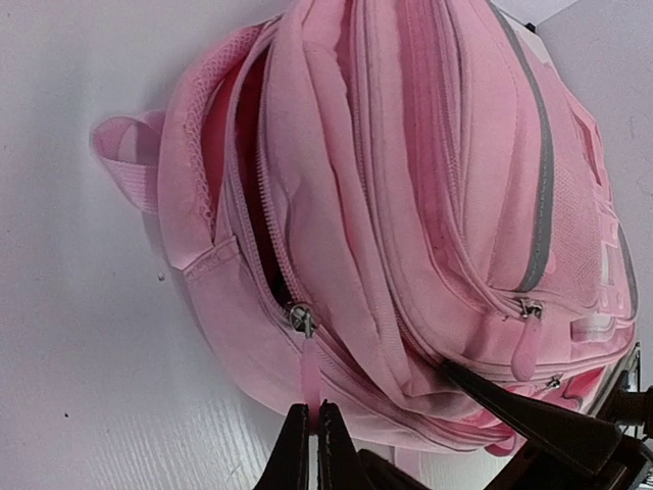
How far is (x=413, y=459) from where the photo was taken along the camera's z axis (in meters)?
0.220

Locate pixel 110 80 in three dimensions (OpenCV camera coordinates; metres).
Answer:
(-0.128, -0.098, 0.173)

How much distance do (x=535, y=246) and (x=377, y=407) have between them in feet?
0.333

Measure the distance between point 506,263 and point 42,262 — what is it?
22.6 cm

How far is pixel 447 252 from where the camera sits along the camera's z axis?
0.416ft

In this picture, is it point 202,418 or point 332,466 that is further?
point 202,418

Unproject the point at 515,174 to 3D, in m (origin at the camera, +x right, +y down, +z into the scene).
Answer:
(0.091, -0.030, 0.140)

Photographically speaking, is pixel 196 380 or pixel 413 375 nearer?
pixel 413 375

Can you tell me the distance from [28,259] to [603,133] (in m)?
0.868

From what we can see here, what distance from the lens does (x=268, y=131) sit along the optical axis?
0.120 meters

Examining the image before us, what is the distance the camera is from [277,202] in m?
0.120

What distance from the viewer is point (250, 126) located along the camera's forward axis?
137 mm

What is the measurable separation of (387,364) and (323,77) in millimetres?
110

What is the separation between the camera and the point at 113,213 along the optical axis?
16.4cm

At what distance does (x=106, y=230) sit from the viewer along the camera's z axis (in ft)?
0.528

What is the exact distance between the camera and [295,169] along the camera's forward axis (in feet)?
0.381

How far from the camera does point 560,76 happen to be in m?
0.583

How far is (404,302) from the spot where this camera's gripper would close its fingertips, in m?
0.051

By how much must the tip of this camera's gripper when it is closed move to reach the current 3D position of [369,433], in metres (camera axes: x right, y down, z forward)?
(0.024, 0.038, 0.048)

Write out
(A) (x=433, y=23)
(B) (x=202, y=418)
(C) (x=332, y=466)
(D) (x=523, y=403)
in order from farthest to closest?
1. (B) (x=202, y=418)
2. (A) (x=433, y=23)
3. (D) (x=523, y=403)
4. (C) (x=332, y=466)

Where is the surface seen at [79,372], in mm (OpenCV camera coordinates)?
(-122, 68, 140)

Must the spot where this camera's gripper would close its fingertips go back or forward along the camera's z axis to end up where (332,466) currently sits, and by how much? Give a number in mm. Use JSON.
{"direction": "back", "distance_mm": 31}

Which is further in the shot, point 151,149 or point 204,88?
point 151,149

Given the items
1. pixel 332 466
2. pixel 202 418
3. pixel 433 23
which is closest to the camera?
pixel 332 466

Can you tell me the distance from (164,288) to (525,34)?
0.756 metres

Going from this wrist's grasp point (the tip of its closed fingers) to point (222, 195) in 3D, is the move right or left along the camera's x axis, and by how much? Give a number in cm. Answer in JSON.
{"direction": "left", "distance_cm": 3.8}

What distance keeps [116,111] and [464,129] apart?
18.6 centimetres
